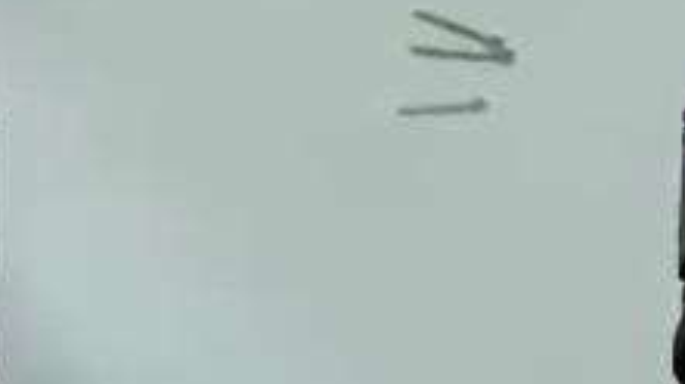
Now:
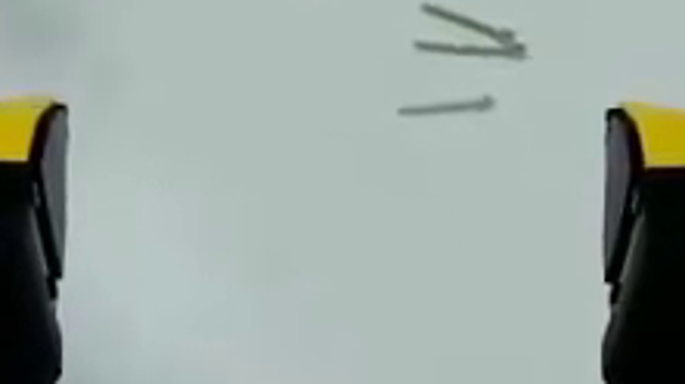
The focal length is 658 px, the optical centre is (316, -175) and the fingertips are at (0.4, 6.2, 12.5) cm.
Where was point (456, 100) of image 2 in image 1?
[450, 102]
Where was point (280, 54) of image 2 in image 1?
[280, 56]
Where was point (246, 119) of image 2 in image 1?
[250, 119]
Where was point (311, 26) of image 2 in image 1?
[308, 30]
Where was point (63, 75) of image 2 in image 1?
[52, 73]
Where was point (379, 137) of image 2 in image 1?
[373, 139]
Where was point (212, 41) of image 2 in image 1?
[213, 44]
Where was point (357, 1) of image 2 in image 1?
[350, 7]
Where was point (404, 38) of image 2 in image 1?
[399, 43]
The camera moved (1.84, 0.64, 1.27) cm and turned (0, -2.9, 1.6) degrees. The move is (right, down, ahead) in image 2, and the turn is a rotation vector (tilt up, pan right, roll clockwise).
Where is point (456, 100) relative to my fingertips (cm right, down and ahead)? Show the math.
In image 1: (450, 102)
Lens distortion: large, but it has little effect on this depth
Corrected for the turn = (450, 102) rotated by (0, 2.9, -1.6) degrees = (493, 101)
Parallax in x = 493 - 456 = 37 px
Pixels from centre = 493 - 316 = 177 px
Depth = (focal length * move right - pixels from centre * move ahead) / parallax = (658 * 1.84 - 177 * 1.27) / 37 = (1210.72 - 224.79) / 37 = 985.93 / 37 = 26.6 cm
Right of the camera: about 6.1 cm
Down from the camera: about 12.1 cm
Offset = (right, down, depth) - fingertips = (6.1, 12.1, 26.6) - (0.4, 6.2, 12.5) = (5.7, 5.9, 14.1) cm
Between the fingers? no
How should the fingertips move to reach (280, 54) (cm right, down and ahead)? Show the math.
In image 1: (280, 56)
Lens distortion: small
Corrected for the turn = (280, 56) rotated by (0, 2.9, -1.6) degrees = (320, 56)
Parallax in x = 320 - 280 = 40 px
Pixels from centre = 320 - 316 = 4 px
Depth = (focal length * move right - pixels from centre * move ahead) / parallax = (658 * 1.84 - 4 * 1.27) / 40 = (1210.72 - 5.08) / 40 = 1205.64 / 40 = 30.1 cm
Right of the camera: about -1.7 cm
Down from the camera: about 10.9 cm
Offset = (right, down, depth) - fingertips = (-1.7, 10.9, 30.1) - (0.4, 6.2, 12.5) = (-2.1, 4.7, 17.6) cm
Between the fingers? no
